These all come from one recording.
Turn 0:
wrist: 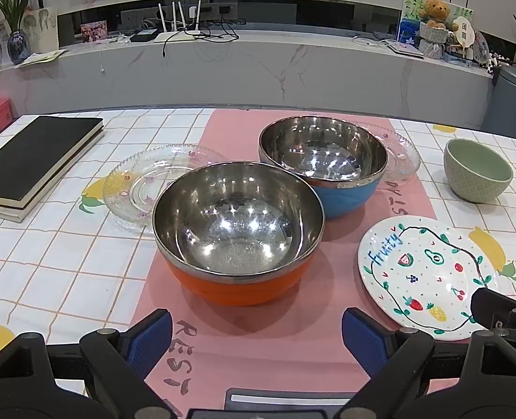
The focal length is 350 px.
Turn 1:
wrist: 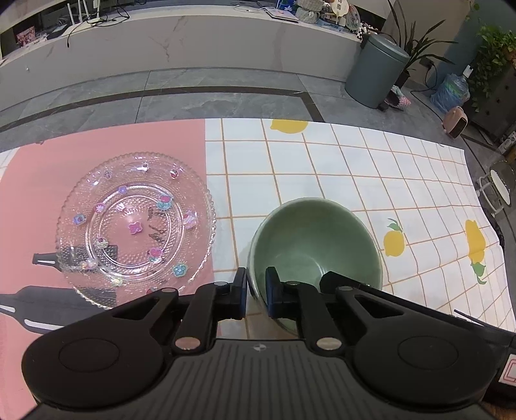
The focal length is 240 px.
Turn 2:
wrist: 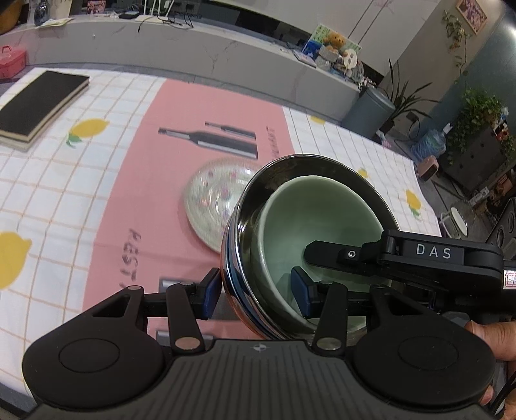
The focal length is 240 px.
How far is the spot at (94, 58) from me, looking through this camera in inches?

Around 39.3 inches

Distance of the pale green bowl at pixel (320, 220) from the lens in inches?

Around 7.2 inches

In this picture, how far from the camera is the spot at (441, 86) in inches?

Around 59.3 inches

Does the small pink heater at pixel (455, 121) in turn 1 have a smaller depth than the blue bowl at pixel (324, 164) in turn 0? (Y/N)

N

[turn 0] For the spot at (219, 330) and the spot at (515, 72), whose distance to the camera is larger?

The spot at (515, 72)

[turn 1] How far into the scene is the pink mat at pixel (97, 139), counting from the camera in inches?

Around 9.1 inches

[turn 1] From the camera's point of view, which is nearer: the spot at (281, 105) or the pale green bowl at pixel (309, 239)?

The pale green bowl at pixel (309, 239)

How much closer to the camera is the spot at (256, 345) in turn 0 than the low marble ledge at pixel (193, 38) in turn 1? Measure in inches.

25.0 inches

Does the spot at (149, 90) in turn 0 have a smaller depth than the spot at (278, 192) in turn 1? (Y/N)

N

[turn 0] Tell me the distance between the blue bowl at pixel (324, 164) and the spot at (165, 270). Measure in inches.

Around 7.5 inches

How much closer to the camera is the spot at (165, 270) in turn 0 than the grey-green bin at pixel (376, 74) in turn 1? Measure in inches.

26.6 inches

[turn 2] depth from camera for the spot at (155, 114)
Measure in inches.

Around 14.7 inches

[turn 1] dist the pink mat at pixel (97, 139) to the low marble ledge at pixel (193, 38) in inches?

Around 38.9 inches

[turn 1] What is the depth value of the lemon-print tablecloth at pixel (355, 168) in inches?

Around 11.1 inches

